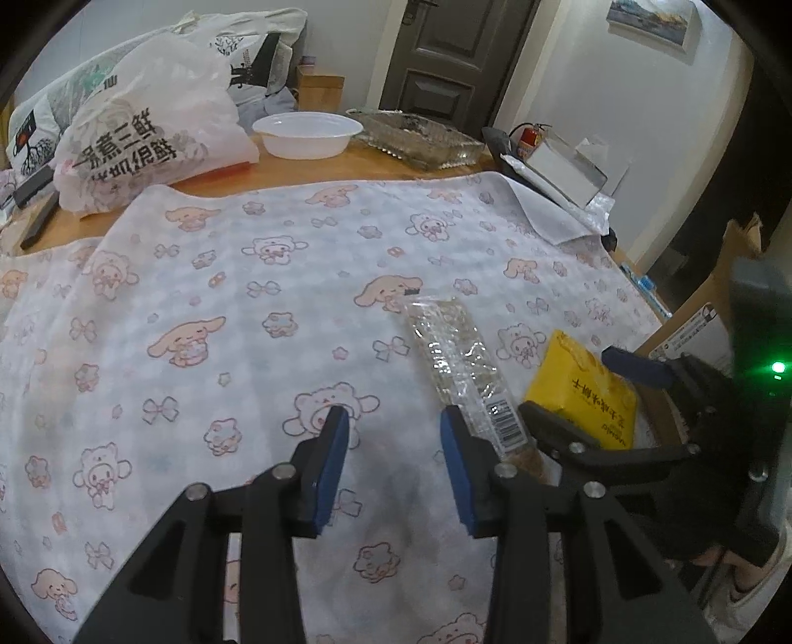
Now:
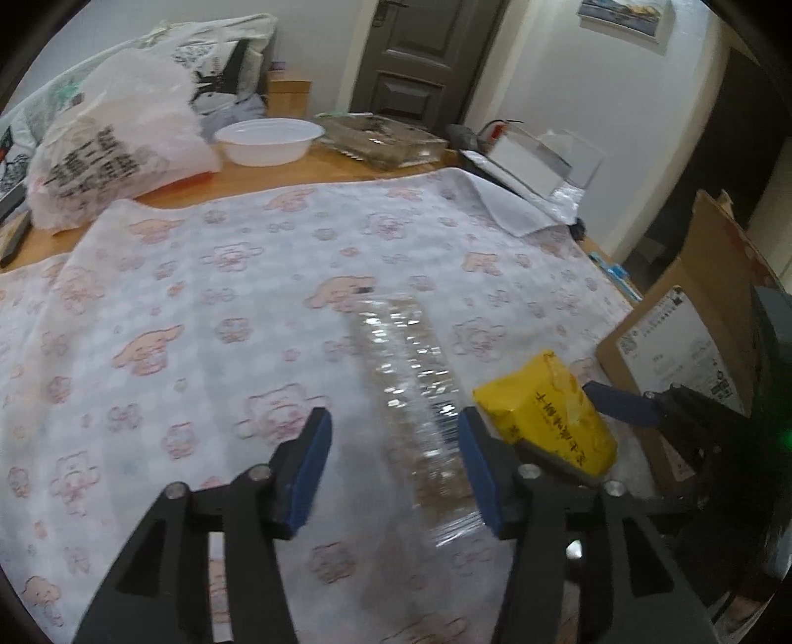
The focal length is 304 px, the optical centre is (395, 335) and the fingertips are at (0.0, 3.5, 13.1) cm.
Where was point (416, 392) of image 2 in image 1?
[471, 393]
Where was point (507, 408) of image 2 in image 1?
[558, 404]
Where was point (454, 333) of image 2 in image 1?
[498, 338]
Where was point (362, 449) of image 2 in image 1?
[411, 449]
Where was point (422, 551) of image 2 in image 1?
[464, 551]
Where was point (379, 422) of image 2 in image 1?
[429, 423]
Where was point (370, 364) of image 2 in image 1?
[421, 366]
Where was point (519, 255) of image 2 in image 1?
[556, 263]
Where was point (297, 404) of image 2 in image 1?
[346, 403]
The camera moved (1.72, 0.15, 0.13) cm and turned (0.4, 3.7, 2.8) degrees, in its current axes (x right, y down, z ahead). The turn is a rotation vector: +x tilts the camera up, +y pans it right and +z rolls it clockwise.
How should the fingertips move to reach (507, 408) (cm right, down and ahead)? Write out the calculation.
Same point in image 1: (558, 404)
Lens distortion: too large to triangulate
Estimated depth ~ 15.0 cm
Right of the camera ~ 6.0 cm
Down from the camera ~ 3.9 cm
Offset = (right, down, depth) - fingertips = (6.0, 3.9, 15.0) - (0.0, 3.5, 13.1) = (6.0, 0.4, 1.9) cm
Between the fingers? no
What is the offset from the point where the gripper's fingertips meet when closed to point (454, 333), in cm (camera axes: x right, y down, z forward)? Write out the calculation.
Same point in image 1: (498, 338)
Lens distortion: too large to triangulate
Estimated depth ~ 20.1 cm
Right of the camera = (x - centre x) * depth / focal length = (454 - 395) * 20.1 / 304 = 3.9 cm
Down from the camera = (y - centre y) * depth / focal length = (333 - 335) * 20.1 / 304 = -0.1 cm
Offset = (right, down, depth) - fingertips = (3.9, -0.1, 20.1) - (0.0, 3.5, 13.1) = (3.9, -3.6, 7.0) cm
Between the fingers? no
